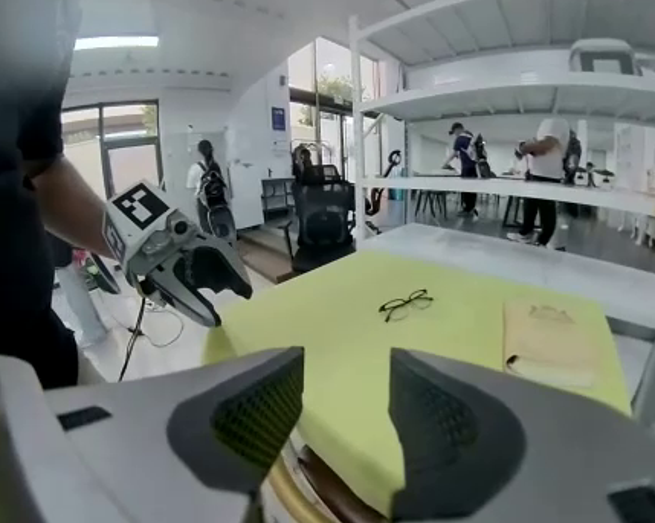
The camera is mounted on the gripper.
Work out how far the spot at pixel (535, 349) is from the spot at pixel (312, 58). Answer in centimeters. Round it. Digits only.
633
What's the depth to the spot at pixel (535, 349)? Answer in centimeters. Round it. Digits only.
28
Seen from the camera, which is farther off, the spot at pixel (312, 58) or the spot at pixel (266, 235)?
spot at pixel (312, 58)
How far do you reckon the spot at pixel (176, 118) is from the spot at pixel (423, 102)? Answer in centimeters. Round it. Digits only.
381
quick check: the spot at pixel (176, 118) or the spot at pixel (423, 102) closer to cam?
spot at pixel (423, 102)
How far is it from the spot at pixel (536, 96) over to the spot at pixel (266, 235)? Answer in centimeters. Round it. Digits only.
344
I want to know how far the spot at pixel (296, 60) is from the camera. Answer in centimeters. Round it. Digits only.
404
